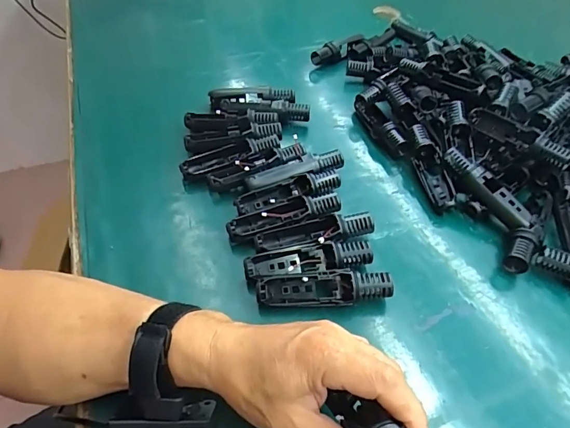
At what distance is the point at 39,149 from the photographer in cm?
157.6

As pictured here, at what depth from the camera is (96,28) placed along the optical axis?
1160 millimetres

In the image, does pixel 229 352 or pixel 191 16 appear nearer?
pixel 229 352

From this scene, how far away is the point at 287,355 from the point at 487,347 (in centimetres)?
20.8

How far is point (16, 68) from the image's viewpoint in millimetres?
1381

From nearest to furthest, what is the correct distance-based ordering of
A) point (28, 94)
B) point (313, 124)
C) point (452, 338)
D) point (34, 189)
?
1. point (452, 338)
2. point (313, 124)
3. point (28, 94)
4. point (34, 189)

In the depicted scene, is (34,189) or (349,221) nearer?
(349,221)

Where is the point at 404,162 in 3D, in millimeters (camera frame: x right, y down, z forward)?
(153, -66, 527)

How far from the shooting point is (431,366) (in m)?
0.345

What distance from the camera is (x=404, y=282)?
1.306 feet

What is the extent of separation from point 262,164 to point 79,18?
94.9cm

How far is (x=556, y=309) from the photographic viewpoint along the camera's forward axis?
0.390m

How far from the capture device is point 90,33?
117.2cm

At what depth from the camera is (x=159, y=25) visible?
1.219 m

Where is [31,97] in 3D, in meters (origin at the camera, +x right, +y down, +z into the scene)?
(-0.892, -0.408, 1.447)

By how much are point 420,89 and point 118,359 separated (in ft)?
1.571

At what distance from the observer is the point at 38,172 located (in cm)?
161.2

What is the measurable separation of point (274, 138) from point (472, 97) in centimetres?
27.3

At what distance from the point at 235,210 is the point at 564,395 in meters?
0.341

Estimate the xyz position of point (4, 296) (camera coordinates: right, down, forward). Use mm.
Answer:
(-206, 61, 302)

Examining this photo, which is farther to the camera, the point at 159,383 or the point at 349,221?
the point at 349,221

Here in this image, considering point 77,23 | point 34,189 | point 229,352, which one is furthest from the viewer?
point 34,189

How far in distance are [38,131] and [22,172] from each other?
0.618ft
